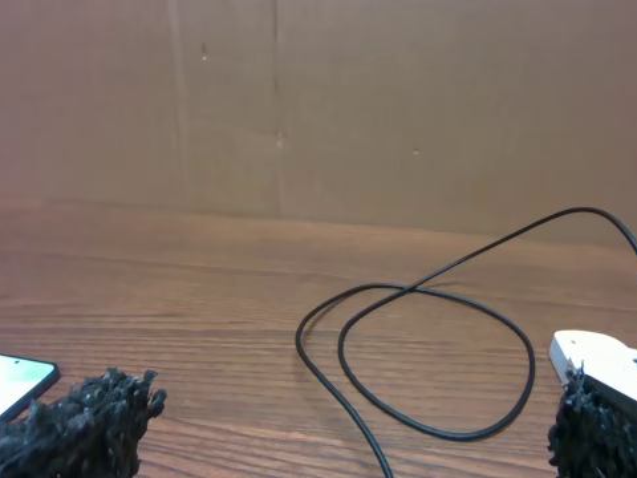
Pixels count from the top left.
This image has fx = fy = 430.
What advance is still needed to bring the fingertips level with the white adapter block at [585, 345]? 22.2 centimeters
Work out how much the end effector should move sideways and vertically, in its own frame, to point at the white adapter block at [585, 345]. Right by 19.4 centimeters, down by 16.4 centimeters
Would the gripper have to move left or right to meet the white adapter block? Right
